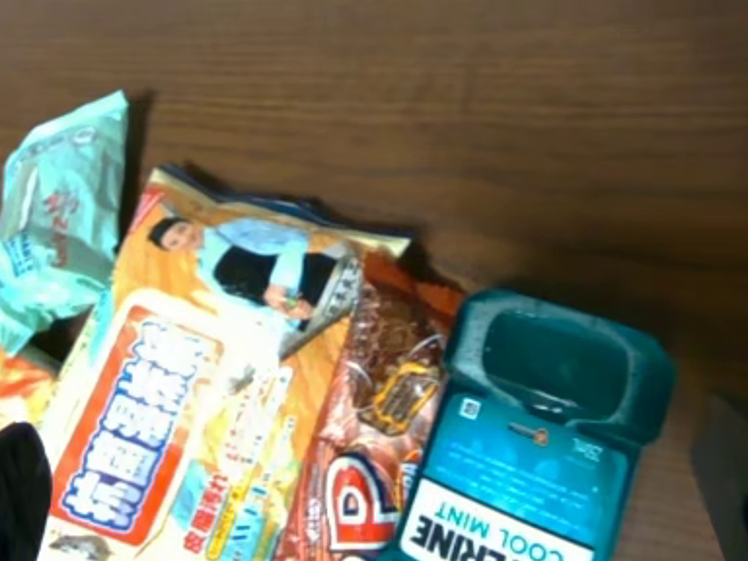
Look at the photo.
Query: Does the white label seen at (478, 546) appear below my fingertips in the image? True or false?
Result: True.
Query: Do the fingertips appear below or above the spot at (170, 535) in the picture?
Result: Above.
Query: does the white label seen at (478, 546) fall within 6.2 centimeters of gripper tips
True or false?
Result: False.
